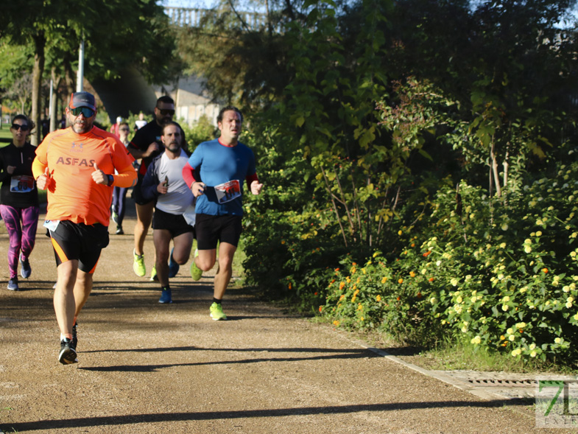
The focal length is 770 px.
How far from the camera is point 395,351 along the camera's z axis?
6541mm

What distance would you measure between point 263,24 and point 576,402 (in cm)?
2125

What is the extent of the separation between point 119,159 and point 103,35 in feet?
56.8

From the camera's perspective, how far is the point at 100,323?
7.06 m

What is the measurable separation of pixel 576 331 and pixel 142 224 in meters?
4.88

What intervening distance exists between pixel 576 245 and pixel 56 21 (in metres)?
13.8

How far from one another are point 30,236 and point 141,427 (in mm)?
4405

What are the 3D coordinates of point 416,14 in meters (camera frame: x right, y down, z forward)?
(2.34, -3.72, 14.24)

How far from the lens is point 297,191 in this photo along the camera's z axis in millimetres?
11341

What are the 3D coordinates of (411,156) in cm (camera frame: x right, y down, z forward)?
(157, -78, 998)

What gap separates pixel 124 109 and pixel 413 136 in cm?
4242

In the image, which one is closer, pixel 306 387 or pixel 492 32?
pixel 306 387

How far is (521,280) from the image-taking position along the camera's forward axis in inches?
228

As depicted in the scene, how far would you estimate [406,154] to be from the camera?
8538 millimetres

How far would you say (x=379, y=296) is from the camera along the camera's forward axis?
6769mm

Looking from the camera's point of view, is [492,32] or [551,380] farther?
[492,32]

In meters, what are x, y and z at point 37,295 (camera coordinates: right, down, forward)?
(-2.68, 0.84, 8.06)

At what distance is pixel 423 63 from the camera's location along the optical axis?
42.2 feet

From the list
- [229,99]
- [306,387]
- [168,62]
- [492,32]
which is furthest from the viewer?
[168,62]

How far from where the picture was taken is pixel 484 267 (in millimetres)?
6178

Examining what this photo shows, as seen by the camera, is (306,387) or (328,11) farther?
(328,11)

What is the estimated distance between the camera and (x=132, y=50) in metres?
29.0

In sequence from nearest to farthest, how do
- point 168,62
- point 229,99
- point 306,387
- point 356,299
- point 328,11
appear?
point 306,387
point 356,299
point 328,11
point 229,99
point 168,62
